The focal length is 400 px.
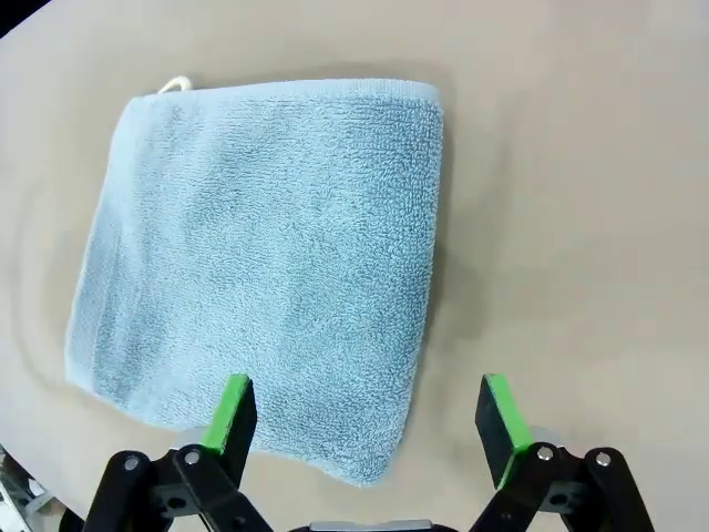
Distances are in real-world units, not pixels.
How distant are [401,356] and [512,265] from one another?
0.198ft

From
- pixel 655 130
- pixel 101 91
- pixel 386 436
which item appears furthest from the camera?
pixel 101 91

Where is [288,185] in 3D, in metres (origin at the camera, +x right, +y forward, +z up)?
(-0.029, 0.167, 0.038)

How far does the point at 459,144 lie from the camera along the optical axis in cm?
15.2

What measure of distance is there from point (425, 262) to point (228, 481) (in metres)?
0.11

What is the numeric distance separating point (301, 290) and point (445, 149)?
0.285 feet

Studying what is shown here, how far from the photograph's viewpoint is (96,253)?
0.21m

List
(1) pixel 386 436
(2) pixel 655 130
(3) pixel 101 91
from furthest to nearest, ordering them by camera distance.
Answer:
1. (3) pixel 101 91
2. (1) pixel 386 436
3. (2) pixel 655 130

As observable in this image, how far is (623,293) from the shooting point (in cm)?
14.3

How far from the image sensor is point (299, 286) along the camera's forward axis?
178mm

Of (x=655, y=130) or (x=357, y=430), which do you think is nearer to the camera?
(x=655, y=130)

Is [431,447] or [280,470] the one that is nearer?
[431,447]

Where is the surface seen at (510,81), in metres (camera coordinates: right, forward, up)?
(0.061, 0.139, 0.077)

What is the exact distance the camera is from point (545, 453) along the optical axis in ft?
0.28

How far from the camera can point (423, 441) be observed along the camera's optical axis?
0.618ft

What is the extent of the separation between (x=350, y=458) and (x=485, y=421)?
8.9 centimetres

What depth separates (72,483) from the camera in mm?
361

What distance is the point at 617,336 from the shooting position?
148 millimetres

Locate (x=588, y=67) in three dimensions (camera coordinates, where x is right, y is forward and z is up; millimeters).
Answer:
(94, 127, 84)

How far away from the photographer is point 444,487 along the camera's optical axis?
0.19 m

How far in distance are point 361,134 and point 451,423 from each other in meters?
0.14

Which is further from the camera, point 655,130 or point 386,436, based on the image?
point 386,436

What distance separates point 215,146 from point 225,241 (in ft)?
0.15
